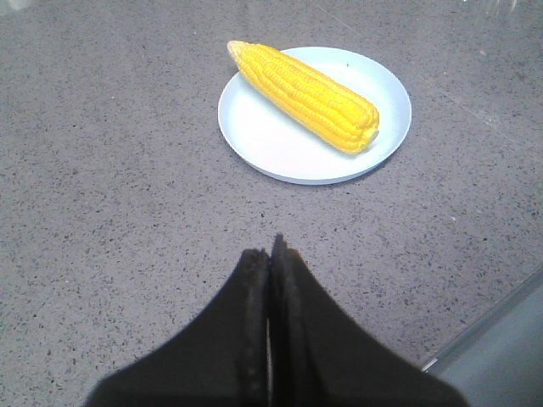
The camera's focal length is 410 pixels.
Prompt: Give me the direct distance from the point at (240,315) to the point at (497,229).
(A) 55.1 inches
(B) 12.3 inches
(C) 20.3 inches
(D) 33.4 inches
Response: B

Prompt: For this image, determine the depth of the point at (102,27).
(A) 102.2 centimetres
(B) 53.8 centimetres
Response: B

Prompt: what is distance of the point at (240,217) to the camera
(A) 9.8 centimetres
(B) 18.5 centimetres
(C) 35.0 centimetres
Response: C

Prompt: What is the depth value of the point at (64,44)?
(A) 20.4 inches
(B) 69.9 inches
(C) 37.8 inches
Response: A

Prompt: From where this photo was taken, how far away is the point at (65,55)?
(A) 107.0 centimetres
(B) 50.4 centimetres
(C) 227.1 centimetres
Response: B

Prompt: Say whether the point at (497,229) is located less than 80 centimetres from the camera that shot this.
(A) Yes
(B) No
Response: A

